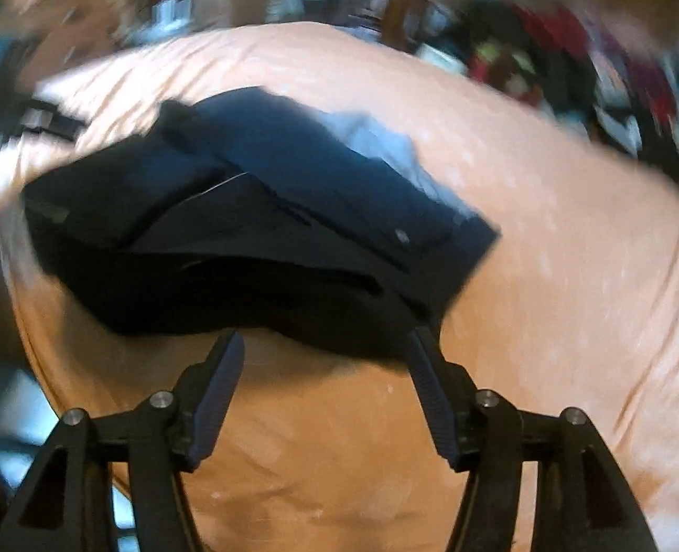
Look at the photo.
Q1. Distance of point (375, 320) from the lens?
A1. ~11.1 inches

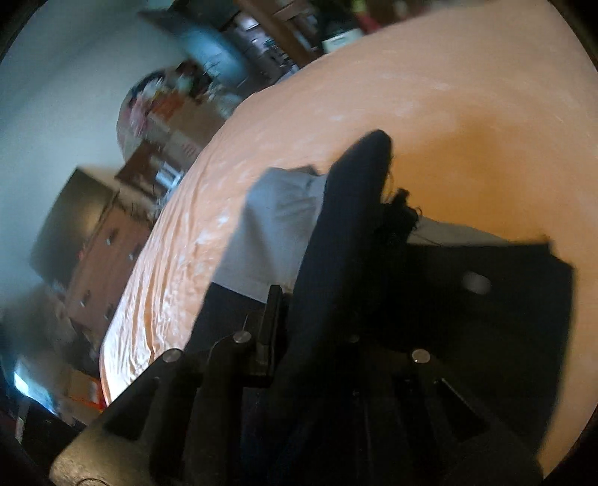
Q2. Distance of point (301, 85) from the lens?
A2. ~23.2 inches

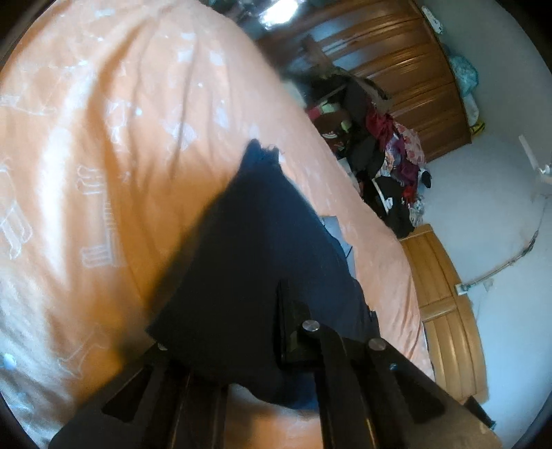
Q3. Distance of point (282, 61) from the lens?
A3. ~54.9 inches

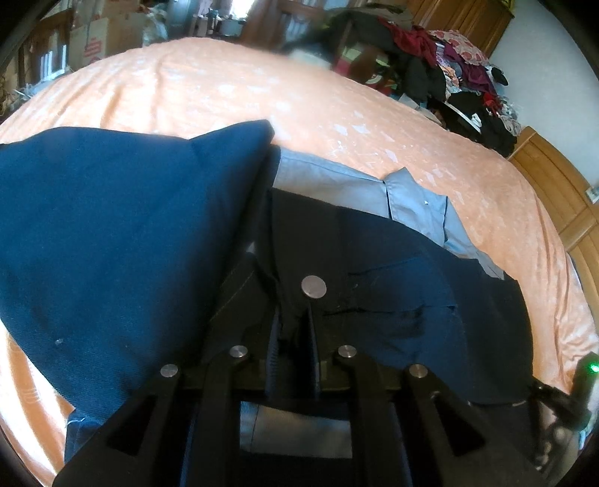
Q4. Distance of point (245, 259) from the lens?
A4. ~5.0 inches

